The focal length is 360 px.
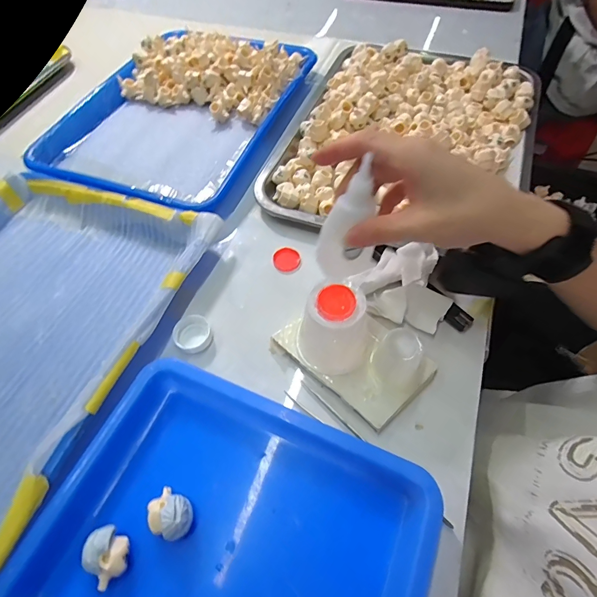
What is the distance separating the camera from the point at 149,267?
0.345 m

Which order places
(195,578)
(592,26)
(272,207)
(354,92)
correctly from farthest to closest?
(592,26) > (354,92) > (272,207) > (195,578)

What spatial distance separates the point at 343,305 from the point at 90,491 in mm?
202

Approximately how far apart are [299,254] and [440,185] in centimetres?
15.7

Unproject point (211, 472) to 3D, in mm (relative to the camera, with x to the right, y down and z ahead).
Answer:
(-60, 120, 250)

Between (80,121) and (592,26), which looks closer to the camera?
(80,121)

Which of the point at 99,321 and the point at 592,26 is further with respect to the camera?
the point at 592,26

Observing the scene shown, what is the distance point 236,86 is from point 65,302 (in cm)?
33.2

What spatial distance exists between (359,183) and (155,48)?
0.428 metres

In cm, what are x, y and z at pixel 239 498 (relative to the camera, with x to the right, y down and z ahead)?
(-4.0, 13.4, 24.2)

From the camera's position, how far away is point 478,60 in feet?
1.495

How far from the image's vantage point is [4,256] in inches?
14.08

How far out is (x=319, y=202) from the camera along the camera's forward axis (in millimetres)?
365

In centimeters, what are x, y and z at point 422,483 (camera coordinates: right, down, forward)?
(7.5, 11.3, 22.0)

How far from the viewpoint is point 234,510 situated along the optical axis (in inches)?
9.37

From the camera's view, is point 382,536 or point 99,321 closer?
point 382,536

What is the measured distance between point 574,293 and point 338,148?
203 millimetres

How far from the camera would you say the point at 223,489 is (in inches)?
9.60

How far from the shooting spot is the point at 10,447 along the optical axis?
0.858ft

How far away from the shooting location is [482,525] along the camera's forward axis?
10.26 inches

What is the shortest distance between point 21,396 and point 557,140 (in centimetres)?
119.9

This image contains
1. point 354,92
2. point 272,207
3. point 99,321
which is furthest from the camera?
point 354,92

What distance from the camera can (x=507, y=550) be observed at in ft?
0.760
